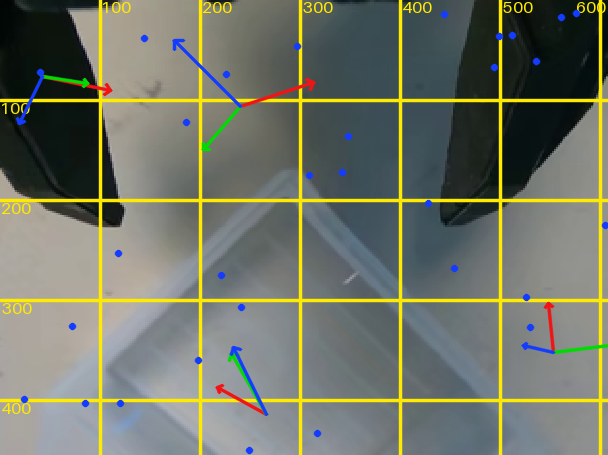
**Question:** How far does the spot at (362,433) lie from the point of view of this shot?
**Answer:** 20.8 centimeters

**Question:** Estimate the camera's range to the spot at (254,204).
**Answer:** 18.0 centimeters

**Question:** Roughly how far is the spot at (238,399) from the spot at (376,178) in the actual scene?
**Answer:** 9.4 centimeters

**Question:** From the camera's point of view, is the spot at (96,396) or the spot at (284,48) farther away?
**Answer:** the spot at (96,396)

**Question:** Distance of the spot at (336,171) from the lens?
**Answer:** 17.8 centimeters

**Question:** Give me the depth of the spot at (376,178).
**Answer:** 17.9 centimeters

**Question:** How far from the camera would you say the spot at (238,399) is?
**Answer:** 20.1 centimeters

